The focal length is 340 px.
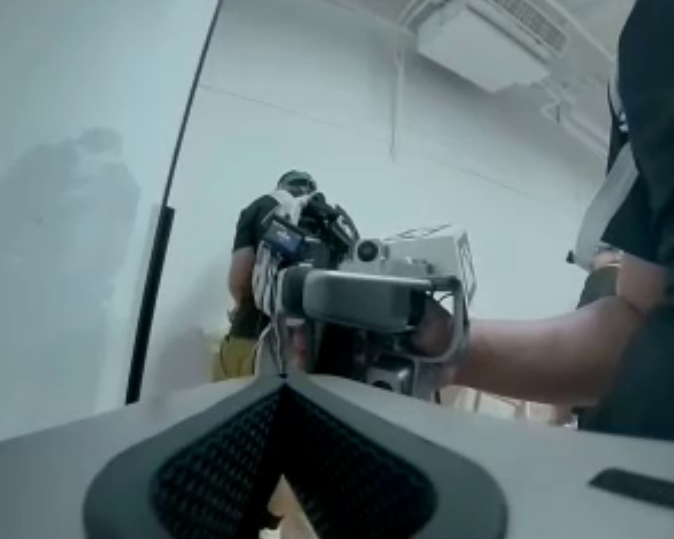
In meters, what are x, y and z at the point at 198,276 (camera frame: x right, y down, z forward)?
(-0.771, 0.055, 1.854)

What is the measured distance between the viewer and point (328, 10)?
204.6cm

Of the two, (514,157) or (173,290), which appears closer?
(173,290)

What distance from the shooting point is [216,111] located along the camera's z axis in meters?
1.806

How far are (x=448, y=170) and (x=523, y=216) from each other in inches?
35.87

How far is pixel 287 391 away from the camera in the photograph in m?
0.104

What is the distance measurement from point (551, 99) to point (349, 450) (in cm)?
345.9

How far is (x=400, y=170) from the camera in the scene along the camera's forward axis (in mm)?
2342

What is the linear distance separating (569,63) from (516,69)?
0.618 metres

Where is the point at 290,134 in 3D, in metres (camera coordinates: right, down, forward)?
(-0.278, -0.830, 2.005)

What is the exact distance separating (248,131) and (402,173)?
1.092m

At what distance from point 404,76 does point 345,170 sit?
92.1cm

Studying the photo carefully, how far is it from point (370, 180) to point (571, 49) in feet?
6.436

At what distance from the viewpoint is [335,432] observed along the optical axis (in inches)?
3.52

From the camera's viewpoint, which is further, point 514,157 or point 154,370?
point 514,157

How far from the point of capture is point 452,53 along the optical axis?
2.170m

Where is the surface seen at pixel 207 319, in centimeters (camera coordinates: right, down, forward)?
(-72.5, 30.3, 189.9)

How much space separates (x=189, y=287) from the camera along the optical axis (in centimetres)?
183.8

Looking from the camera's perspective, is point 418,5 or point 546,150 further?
point 546,150

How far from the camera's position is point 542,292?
9.925 feet

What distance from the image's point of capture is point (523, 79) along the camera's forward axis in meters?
2.310
